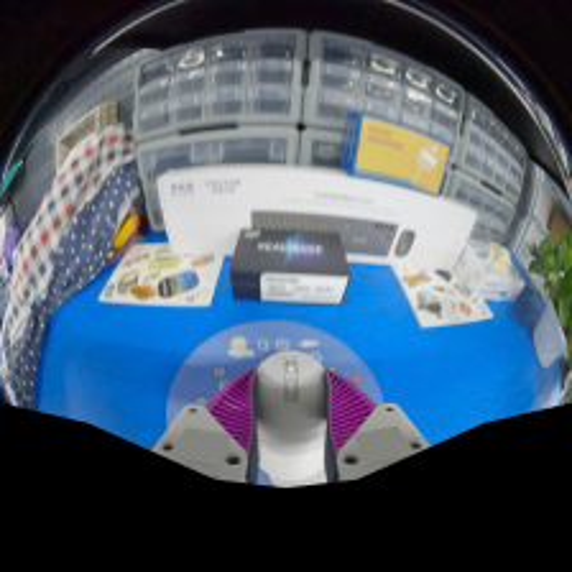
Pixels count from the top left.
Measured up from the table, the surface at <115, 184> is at 5 in.
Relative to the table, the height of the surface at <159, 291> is 0 in.
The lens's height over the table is 9 in.
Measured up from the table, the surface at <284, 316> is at 0 in.
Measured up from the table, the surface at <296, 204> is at 4 in.
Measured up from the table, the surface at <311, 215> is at 3 in.
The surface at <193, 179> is 5 in above the table.
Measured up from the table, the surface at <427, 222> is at 4 in.
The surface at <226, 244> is 1 in above the table.
